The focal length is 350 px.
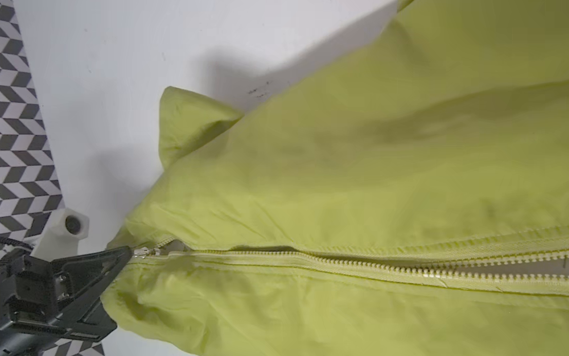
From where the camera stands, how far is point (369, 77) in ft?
0.730

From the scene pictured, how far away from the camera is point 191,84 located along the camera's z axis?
42.4cm

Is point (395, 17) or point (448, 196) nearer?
point (448, 196)

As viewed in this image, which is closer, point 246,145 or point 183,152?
point 246,145

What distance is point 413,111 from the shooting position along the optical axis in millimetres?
206

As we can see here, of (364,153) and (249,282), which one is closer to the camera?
(364,153)

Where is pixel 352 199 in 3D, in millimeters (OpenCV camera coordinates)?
(45, 13, 216)

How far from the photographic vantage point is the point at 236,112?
337 mm

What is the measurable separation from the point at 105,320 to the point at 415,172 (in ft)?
1.320

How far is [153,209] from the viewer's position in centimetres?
36.1

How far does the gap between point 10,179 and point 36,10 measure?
0.273 meters

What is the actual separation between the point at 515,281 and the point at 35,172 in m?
0.812

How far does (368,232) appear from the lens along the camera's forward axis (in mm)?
219

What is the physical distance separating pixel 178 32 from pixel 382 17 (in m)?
0.265

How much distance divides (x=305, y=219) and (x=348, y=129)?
6.6cm

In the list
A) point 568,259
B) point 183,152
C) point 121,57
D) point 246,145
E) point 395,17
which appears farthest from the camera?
point 121,57

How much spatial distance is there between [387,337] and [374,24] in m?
0.213

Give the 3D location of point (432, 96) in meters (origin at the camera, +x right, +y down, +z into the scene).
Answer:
(0.090, -0.046, 0.200)

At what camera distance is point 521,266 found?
7.08 inches

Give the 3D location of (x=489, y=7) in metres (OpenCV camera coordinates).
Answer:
(0.114, -0.088, 0.181)

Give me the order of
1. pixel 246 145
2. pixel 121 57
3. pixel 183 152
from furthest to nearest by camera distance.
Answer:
pixel 121 57 > pixel 183 152 > pixel 246 145

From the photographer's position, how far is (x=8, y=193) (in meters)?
0.715

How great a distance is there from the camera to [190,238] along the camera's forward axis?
1.153 feet
